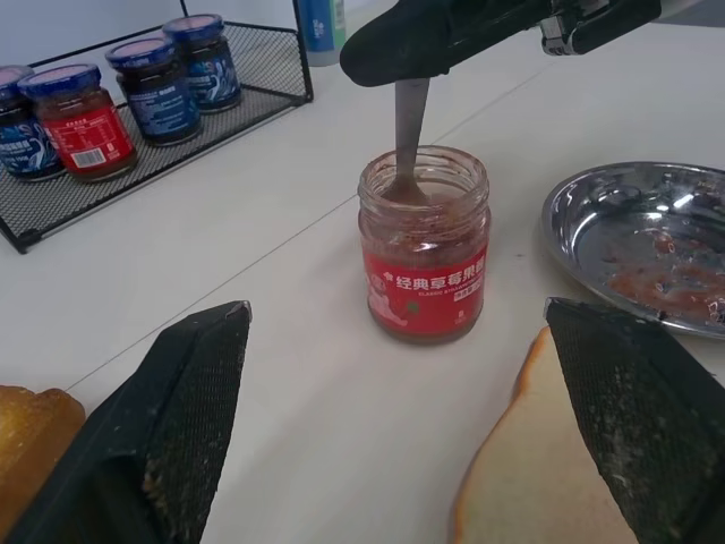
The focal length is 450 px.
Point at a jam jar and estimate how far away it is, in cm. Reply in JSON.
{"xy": [152, 76], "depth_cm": 37.9}
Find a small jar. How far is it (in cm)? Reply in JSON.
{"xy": [424, 252], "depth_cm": 17.5}
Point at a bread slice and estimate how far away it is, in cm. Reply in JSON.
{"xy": [535, 490], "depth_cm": 15.2}
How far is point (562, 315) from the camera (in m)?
0.095
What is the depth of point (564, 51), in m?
0.156
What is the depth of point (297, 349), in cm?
22.5
